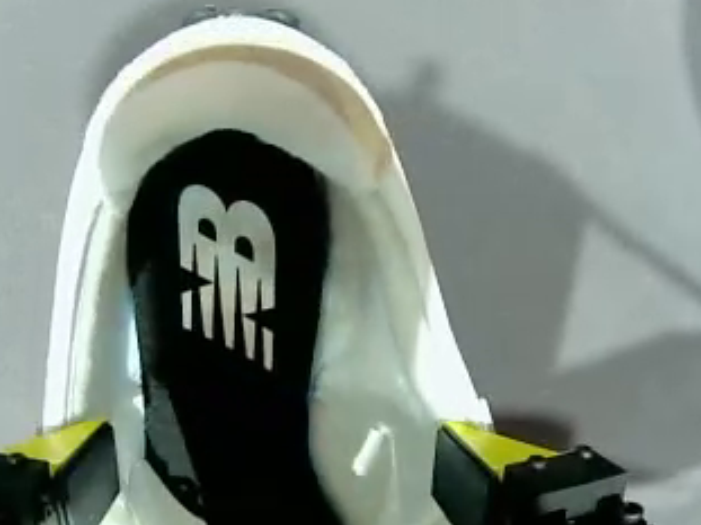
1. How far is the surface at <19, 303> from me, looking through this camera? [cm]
about 16.7 centimeters
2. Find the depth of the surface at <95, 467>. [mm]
about 85 millimeters
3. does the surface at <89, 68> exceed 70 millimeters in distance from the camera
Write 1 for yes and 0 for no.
1
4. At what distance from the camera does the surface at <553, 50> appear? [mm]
about 200 millimeters
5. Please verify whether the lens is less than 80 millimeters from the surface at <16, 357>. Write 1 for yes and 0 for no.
0
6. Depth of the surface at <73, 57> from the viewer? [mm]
about 159 millimeters
